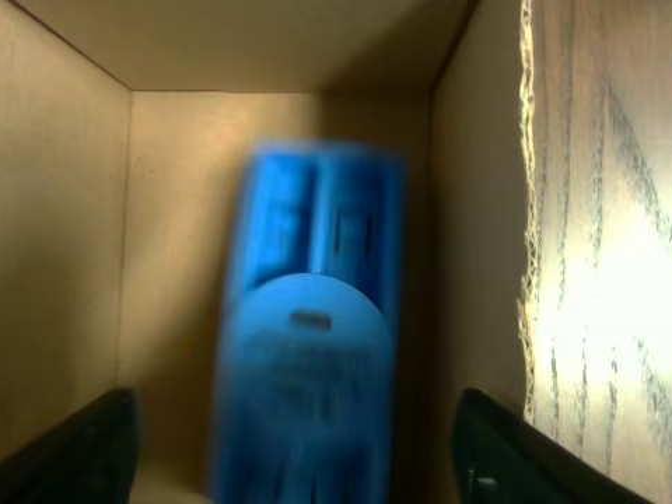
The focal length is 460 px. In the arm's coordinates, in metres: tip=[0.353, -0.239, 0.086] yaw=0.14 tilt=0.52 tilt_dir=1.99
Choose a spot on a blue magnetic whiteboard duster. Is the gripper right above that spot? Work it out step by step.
Blue magnetic whiteboard duster: at (308, 331)
Spot straight below the gripper: (309, 371)
Gap right in the image ≈ 0.000 m
Gap up in the image ≈ 0.012 m
Image right, in the arm's axes = (cos(yaw), sin(yaw)) = (cos(0.14), sin(0.14)) = (0.990, 0.140)
Image up, in the arm's axes = (-sin(yaw), cos(yaw)) = (-0.140, 0.990)
Move = gap right · image right + gap up · image up = 0.000 · (0.990, 0.140) + 0.012 · (-0.140, 0.990) = (-0.002, 0.012) m
Goal = tip + move = (0.353, -0.239) + (-0.002, 0.012) = (0.351, -0.227) m
Distance to move = √((-0.002)² + 0.012²) = 0.012 m
Lined up (within 0.02 m)? 0.012 < 0.02, so yes
